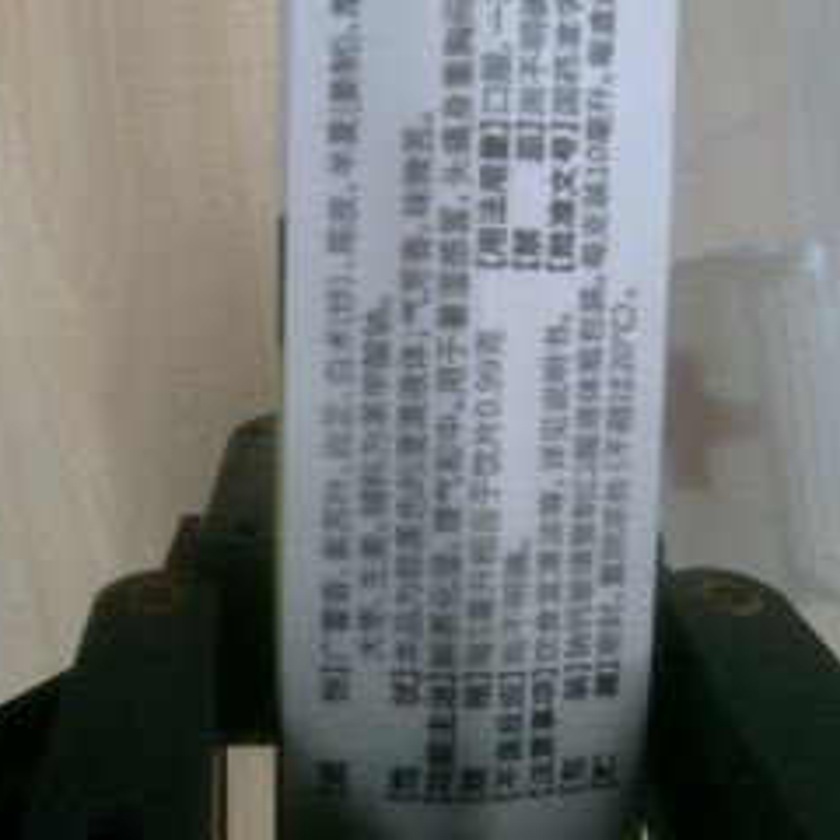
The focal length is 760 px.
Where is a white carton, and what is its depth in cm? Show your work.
Location: (477, 421)
Edges: (283, 417), (664, 422)
Size in pixels = sqrt((664 - 283)**2 + (422 - 417)**2) = 381 px
Actual size ~ 3.4 cm
Depth = focal length * actual size / size in pixels = 760 * 3.4 / 381 = 6.8 cm
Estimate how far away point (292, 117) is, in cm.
6.3
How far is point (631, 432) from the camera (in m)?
0.067
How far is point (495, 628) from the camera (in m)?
0.067
